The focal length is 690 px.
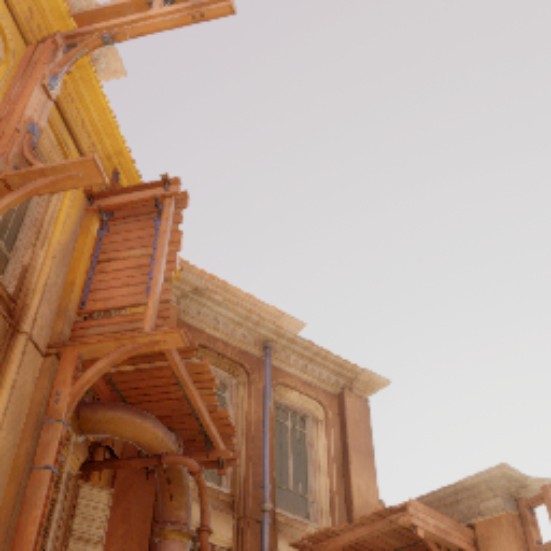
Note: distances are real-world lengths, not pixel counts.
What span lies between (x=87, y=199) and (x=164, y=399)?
368 centimetres

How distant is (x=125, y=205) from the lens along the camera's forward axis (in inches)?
446

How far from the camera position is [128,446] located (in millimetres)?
11560

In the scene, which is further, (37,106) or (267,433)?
(267,433)

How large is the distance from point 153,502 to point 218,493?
6.18 ft

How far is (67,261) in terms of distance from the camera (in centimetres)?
1044

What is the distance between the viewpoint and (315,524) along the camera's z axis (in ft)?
46.1

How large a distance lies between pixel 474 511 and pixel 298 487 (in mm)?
3654

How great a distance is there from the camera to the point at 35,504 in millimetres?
7718

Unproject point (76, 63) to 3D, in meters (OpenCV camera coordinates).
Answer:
(-3.22, -3.36, 10.88)

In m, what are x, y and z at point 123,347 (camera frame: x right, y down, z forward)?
(-2.12, 1.00, 9.24)

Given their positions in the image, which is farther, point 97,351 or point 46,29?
point 46,29

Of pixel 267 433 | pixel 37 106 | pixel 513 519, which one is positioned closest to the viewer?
pixel 37 106

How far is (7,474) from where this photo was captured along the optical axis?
7951mm

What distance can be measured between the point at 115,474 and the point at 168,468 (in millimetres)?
1084

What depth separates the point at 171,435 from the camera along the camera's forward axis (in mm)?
10568

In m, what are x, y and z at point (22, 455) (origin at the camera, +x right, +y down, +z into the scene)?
(-3.15, 2.23, 8.16)

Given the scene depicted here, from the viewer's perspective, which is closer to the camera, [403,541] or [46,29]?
[46,29]

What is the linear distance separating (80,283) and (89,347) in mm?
1461

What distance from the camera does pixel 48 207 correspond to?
1046cm

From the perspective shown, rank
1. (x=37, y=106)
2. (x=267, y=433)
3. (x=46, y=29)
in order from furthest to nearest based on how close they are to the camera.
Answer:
1. (x=267, y=433)
2. (x=46, y=29)
3. (x=37, y=106)

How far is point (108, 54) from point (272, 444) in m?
11.5

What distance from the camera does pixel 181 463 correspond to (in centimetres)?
1029
